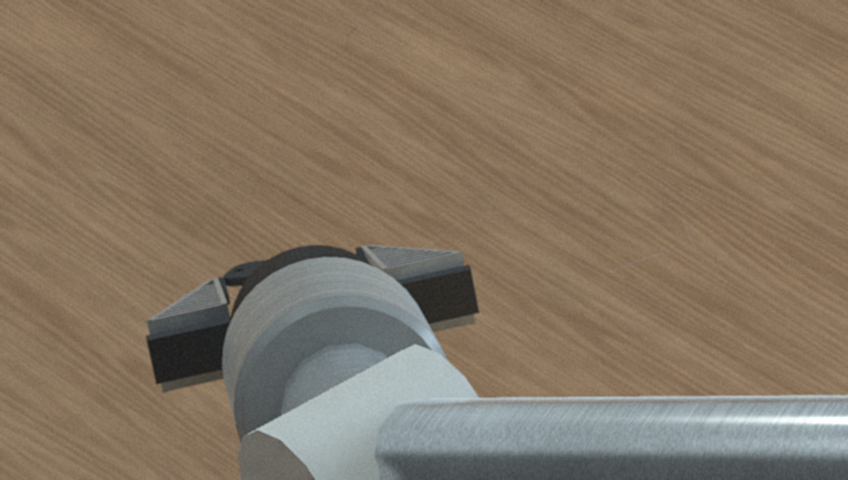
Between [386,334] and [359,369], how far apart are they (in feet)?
0.112

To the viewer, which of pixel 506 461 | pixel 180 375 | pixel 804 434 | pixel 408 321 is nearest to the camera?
pixel 804 434

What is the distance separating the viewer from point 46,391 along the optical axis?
153.3cm

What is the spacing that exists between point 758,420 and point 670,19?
1046 millimetres

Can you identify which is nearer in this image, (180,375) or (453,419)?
(453,419)

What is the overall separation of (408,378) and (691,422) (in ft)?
0.371

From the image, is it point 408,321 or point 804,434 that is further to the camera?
point 408,321

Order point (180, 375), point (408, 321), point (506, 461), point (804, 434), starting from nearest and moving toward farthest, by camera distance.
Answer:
point (804, 434) < point (506, 461) < point (408, 321) < point (180, 375)

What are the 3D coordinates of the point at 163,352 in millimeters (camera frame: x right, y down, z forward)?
(-93, 40, 1026)

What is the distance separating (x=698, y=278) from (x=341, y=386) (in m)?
0.778

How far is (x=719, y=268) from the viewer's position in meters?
1.619

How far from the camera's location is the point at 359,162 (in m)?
1.676

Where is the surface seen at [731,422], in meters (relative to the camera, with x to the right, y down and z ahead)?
(0.081, 0.048, 0.760)

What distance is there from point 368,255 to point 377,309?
17.0cm

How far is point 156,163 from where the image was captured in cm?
167.0

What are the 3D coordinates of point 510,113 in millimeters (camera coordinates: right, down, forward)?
(51, -75, 1712)

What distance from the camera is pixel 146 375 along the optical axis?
5.064ft

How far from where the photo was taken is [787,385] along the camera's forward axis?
155.3 centimetres

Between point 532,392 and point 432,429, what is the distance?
28.40 inches

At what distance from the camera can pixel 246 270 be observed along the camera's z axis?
112.4cm

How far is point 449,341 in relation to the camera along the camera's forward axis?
157.0 cm

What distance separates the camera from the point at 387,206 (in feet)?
5.408
